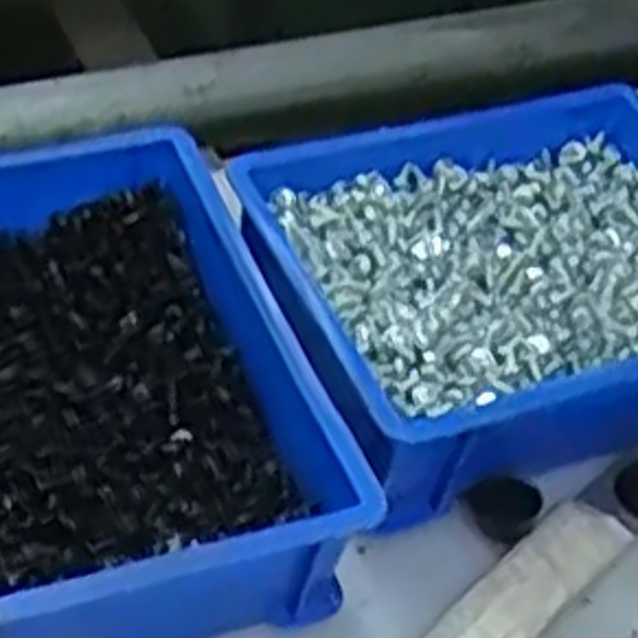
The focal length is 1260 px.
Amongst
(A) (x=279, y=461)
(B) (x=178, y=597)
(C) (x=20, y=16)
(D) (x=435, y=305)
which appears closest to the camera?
(B) (x=178, y=597)

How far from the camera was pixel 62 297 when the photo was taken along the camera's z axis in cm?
47.8

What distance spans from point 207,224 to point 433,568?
0.156 meters

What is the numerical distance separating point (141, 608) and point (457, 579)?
0.123 m

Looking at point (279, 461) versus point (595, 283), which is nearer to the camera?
point (279, 461)

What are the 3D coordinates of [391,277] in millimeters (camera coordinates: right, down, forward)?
(28, -16, 491)

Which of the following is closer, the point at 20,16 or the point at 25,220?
the point at 25,220

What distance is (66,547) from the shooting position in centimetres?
39.7

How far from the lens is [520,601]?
0.442 m

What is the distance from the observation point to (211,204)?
49.9 centimetres

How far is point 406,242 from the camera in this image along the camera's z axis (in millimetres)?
501

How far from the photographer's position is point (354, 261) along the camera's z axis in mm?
491

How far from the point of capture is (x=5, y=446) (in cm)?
42.2

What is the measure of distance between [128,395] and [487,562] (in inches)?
5.58

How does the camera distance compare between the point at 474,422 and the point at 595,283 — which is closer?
the point at 474,422

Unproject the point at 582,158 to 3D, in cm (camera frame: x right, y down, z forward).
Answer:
(11.3, -6.9, 55.7)

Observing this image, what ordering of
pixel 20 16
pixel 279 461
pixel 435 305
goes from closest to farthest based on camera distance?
1. pixel 279 461
2. pixel 435 305
3. pixel 20 16

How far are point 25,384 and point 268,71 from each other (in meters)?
0.288

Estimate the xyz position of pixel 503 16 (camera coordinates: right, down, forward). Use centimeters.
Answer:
(10.5, -17.4, 74.0)

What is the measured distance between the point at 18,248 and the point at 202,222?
0.075 meters

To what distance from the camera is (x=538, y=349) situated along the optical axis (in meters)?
0.467

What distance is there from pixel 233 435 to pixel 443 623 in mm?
96

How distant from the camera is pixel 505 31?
0.737m
